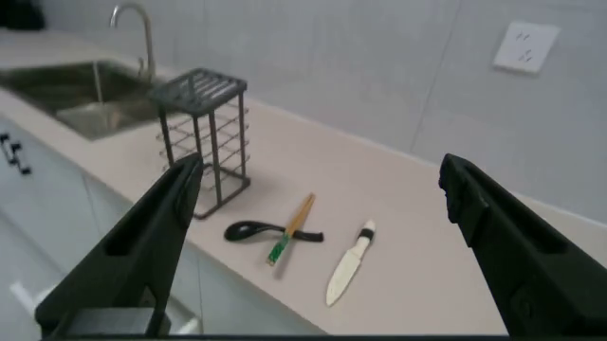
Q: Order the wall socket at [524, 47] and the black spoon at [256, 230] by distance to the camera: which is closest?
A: The black spoon.
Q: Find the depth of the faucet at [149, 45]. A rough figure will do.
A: 107 cm.
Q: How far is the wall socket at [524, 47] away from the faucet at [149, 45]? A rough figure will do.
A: 110 cm.
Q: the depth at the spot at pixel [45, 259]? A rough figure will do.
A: 130 cm.
